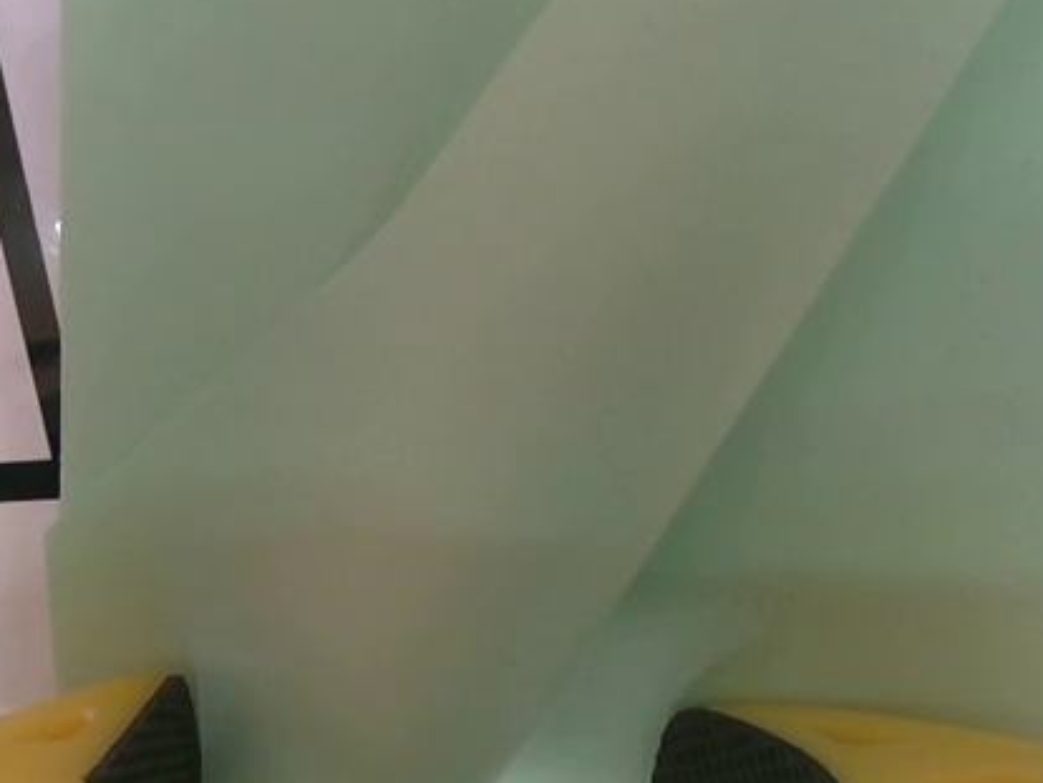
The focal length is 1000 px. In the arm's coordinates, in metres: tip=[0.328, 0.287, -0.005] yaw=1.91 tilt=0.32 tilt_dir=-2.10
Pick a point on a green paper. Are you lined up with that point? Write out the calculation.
Green paper: at (966, 509)
Spot straight below the gripper: (457, 722)
Gap right in the image ~ 0.038 m
Gap up in the image ~ 0.028 m
Image right, in the arm's axes = (cos(yaw), sin(yaw)) = (cos(1.91), sin(1.91)) = (-0.333, 0.943)
Image up, in the arm's axes = (-sin(yaw), cos(yaw)) = (-0.943, -0.333)
Move = gap right * image right + gap up * image up = 0.038 * (-0.333, 0.943) + 0.028 * (-0.943, -0.333) = (-0.039, 0.027) m
New position = tip + move = (0.328, 0.287) + (-0.039, 0.027) = (0.289, 0.314) m
Length of the move = sqrt((-0.039)**2 + 0.027**2) = 0.047 m
Lined up (within 0.02 m)? 0.047 >= 0.02, so no
